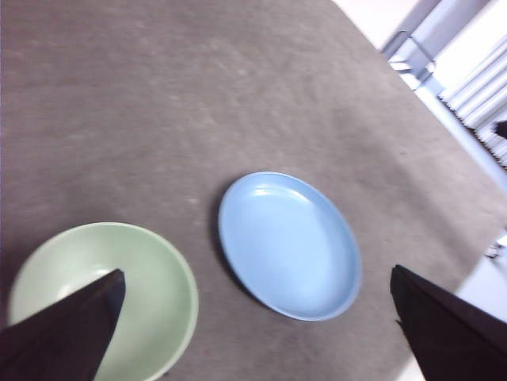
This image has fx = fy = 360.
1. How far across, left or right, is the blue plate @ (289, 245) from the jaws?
right by 38mm
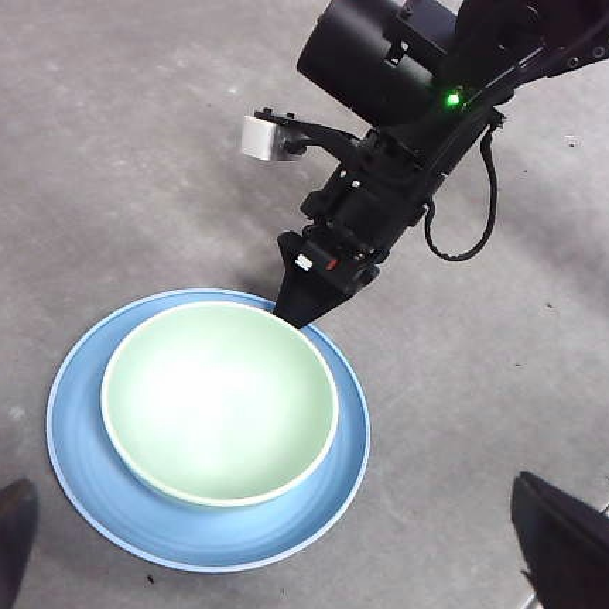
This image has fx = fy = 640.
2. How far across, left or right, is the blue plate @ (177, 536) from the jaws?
left by 58mm
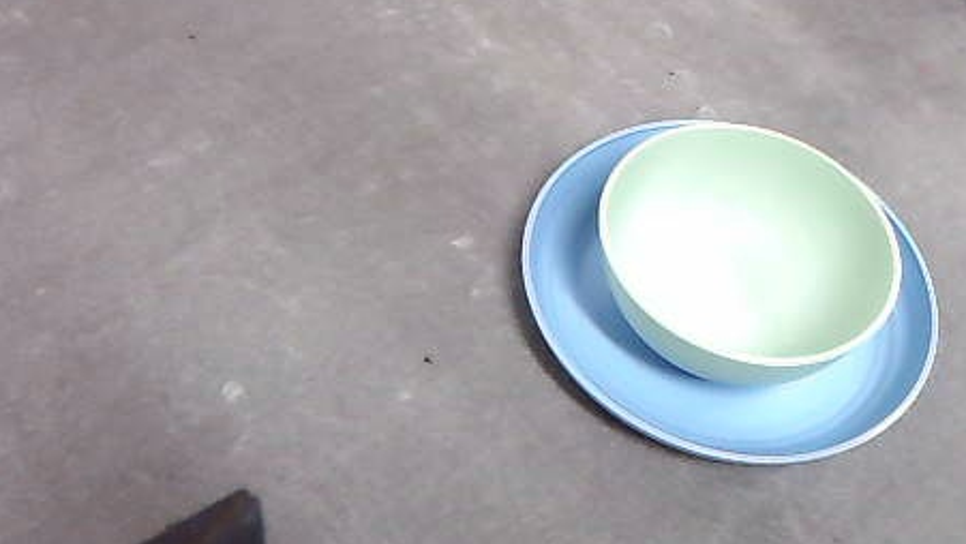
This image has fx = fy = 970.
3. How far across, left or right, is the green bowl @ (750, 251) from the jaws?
right by 63mm
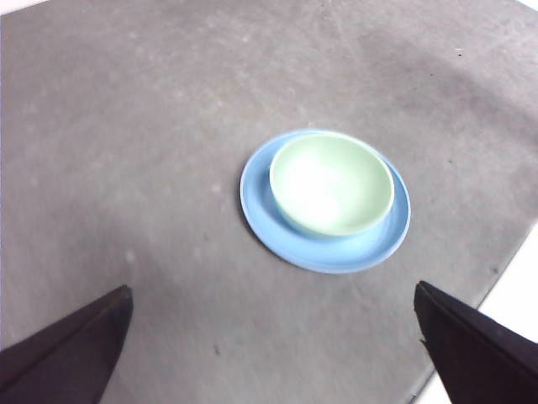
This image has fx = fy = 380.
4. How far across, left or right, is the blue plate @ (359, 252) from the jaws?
right by 93mm
